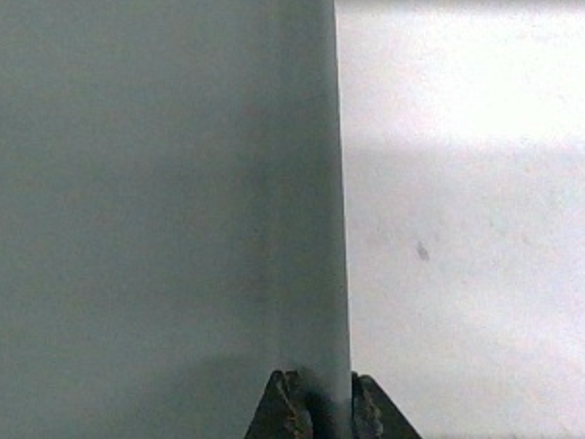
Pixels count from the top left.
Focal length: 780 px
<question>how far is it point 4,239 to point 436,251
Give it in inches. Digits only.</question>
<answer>4.0</answer>
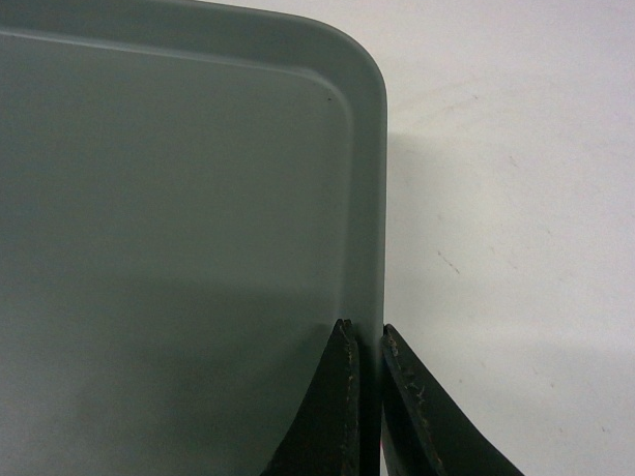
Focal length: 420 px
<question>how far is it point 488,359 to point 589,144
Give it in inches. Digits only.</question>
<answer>5.5</answer>
